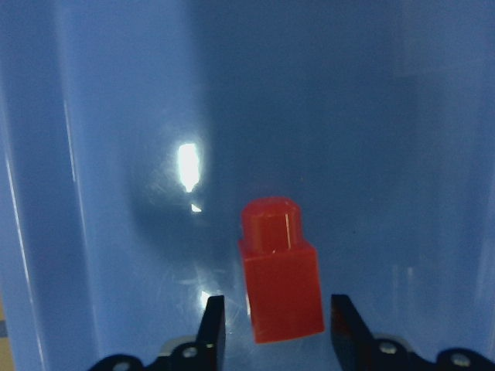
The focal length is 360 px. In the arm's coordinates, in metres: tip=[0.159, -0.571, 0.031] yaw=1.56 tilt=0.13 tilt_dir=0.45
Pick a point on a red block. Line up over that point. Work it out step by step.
Red block: at (281, 279)
Spot straight below the gripper: (277, 315)
Gap right in the image ≈ 0.002 m
Gap up in the image ≈ 0.016 m
Image right, in the arm's axes = (cos(yaw), sin(yaw)) = (cos(1.56), sin(1.56)) = (0.011, 1.000)
Image up, in the arm's axes = (-sin(yaw), cos(yaw)) = (-1.000, 0.011)
Move = gap right * image right + gap up * image up = 0.002 * (0.011, 1.000) + 0.016 * (-1.000, 0.011) = (-0.016, 0.002) m
Goal = tip + move = (0.159, -0.571) + (-0.016, 0.002) = (0.143, -0.569) m
Length of the move = sqrt((-0.016)^2 + 0.002^2) = 0.016 m
Lined up before moving (within 0.02 m)? 0.016 < 0.02, so yes
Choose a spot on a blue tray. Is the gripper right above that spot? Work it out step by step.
Blue tray: at (116, 116)
Spot straight below the gripper: (277, 315)
Gap right in the image ≈ -0.073 m
Gap up in the image ≈ 0.087 m
Image right, in the arm's axes = (cos(yaw), sin(yaw)) = (cos(1.56), sin(1.56)) = (0.011, 1.000)
Image up, in the arm's axes = (-sin(yaw), cos(yaw)) = (-1.000, 0.011)
Move = gap right * image right + gap up * image up = -0.073 * (0.011, 1.000) + 0.087 * (-1.000, 0.011) = (-0.088, -0.072) m
Goal = tip + move = (0.159, -0.571) + (-0.088, -0.072) = (0.071, -0.643) m
Length of the move = sqrt((-0.088)^2 + (-0.072)^2) = 0.114 m
Lined up (within 0.02 m)? 0.114 >= 0.02, so no
